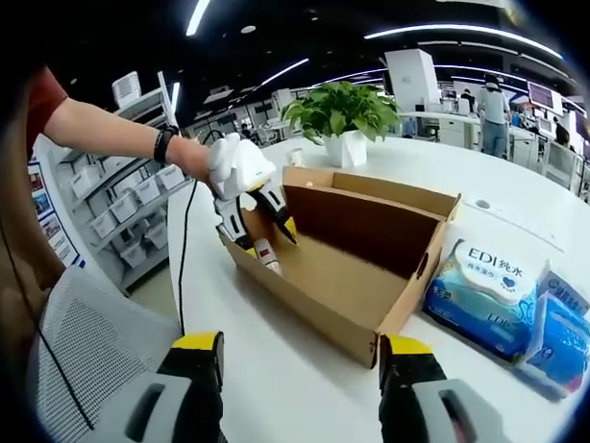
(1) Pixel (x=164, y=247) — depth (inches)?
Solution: I'd estimate 78.6 in.
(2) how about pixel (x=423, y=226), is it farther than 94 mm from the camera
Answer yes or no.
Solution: yes
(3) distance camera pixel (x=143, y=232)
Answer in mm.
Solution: That's 2014 mm.
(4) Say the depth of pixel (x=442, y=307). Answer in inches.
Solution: Looks like 6.1 in.
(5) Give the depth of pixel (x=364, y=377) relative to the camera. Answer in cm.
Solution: Pixel (x=364, y=377) sits about 14.5 cm away.
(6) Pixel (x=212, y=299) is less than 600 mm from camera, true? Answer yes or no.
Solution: yes
